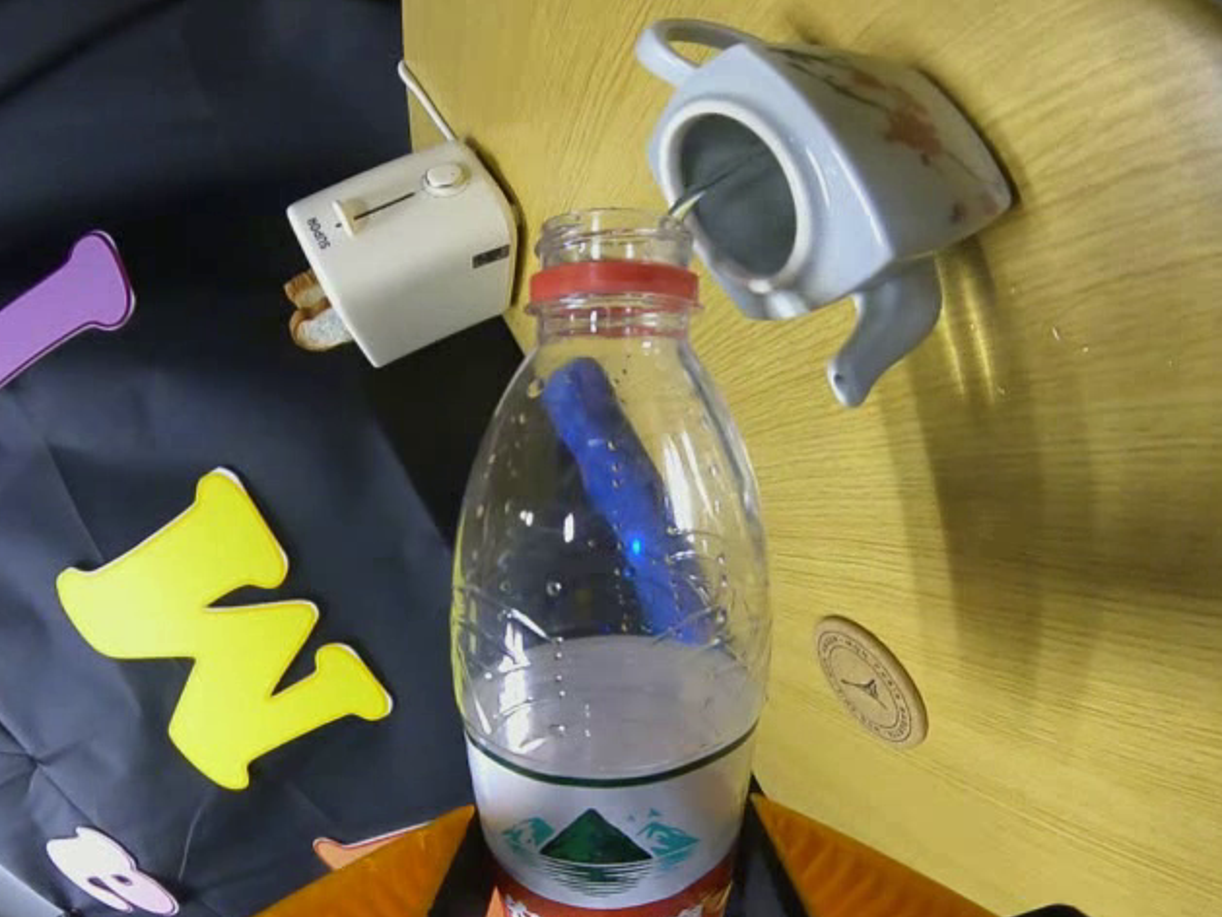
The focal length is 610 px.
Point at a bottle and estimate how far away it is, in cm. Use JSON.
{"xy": [609, 607], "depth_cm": 8.9}
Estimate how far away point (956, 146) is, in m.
0.097
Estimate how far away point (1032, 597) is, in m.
0.203
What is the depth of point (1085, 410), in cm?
14.0
